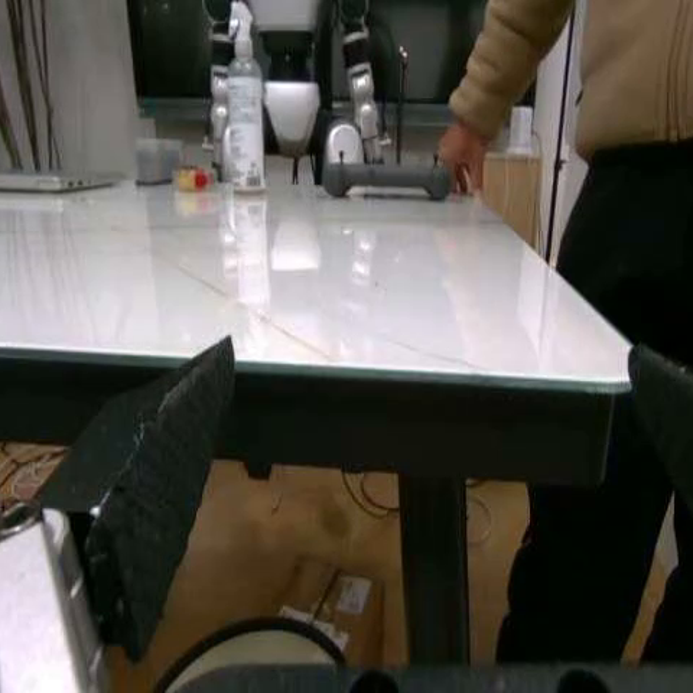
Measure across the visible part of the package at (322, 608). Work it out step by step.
True span ≈ 19.2 cm
Edge pixels: (284, 595), (381, 629)
Apparent span = √((381 − 284)² + (629 − 595)²) = 103 px
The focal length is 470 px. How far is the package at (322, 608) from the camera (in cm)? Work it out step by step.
Depth = focal length × true span ÷ apparent span = 470 × 19.2 ÷ 103 = 87.6 cm
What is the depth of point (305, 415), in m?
0.199
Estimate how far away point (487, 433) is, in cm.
19.6
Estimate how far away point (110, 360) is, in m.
0.194
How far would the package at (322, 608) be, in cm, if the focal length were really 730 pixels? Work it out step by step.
Depth = focal length × true span ÷ apparent span = 730 × 19.2 ÷ 103 = 136.1 cm
